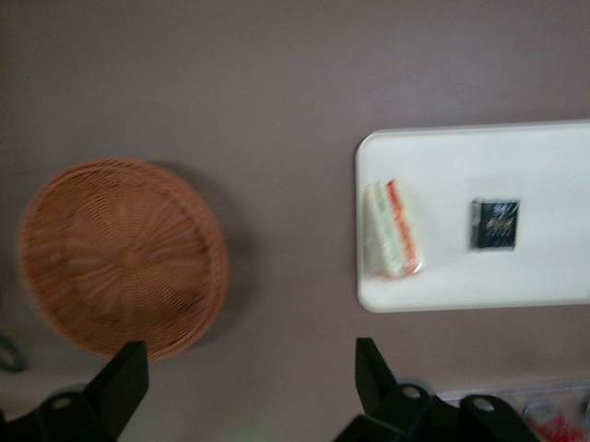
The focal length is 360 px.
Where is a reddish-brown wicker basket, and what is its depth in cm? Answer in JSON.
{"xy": [120, 259], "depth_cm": 53.0}
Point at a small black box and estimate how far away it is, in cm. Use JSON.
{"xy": [494, 224], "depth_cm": 49.9}
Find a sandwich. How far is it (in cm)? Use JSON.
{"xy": [395, 229], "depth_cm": 48.9}
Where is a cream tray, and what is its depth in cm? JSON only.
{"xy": [544, 266], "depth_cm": 53.4}
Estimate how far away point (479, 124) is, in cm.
49.7
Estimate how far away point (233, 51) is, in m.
0.484
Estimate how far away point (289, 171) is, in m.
0.514
